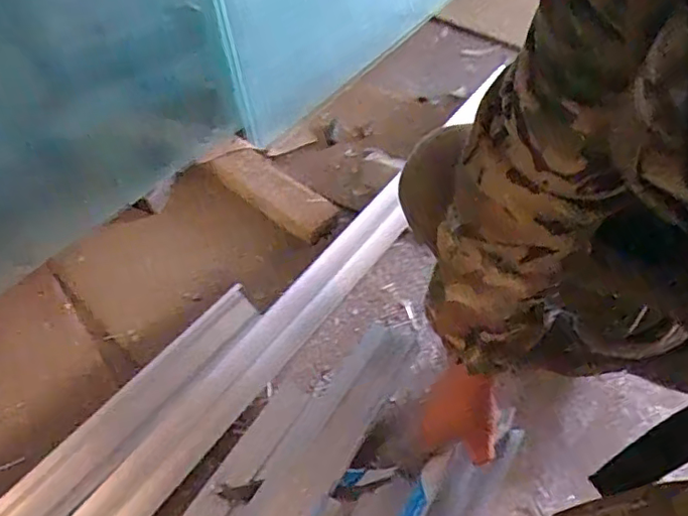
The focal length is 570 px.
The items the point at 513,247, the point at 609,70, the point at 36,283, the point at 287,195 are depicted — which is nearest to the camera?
the point at 609,70

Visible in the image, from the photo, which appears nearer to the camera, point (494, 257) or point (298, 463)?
point (494, 257)

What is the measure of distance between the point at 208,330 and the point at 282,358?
0.115 metres

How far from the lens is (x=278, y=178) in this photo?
1.006 meters

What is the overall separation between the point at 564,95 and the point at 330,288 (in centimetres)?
55.9

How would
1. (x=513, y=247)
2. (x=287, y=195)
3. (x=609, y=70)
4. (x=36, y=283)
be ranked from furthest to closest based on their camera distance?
(x=287, y=195), (x=36, y=283), (x=513, y=247), (x=609, y=70)

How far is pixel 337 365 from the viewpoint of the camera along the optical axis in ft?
2.711

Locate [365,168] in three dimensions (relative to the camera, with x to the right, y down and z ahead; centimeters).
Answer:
(3.8, -16.3, 104.2)

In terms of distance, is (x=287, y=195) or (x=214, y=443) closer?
(x=214, y=443)

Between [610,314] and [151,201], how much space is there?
709mm

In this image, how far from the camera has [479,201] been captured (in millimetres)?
460

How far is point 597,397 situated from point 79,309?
774 millimetres

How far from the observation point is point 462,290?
0.496m

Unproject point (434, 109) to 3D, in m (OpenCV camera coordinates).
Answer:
(0.183, -0.302, 1.173)

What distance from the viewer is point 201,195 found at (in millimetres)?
941

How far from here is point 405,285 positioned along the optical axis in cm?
91.5

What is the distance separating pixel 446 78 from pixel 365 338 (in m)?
0.640

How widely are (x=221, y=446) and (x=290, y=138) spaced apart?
0.601m

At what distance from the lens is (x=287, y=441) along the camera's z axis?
724 mm

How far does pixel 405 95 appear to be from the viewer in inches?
46.72

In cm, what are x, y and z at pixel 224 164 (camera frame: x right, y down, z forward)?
(-21.2, -16.5, 99.1)

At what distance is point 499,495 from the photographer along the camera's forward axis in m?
0.760

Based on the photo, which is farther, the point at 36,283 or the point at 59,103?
the point at 59,103
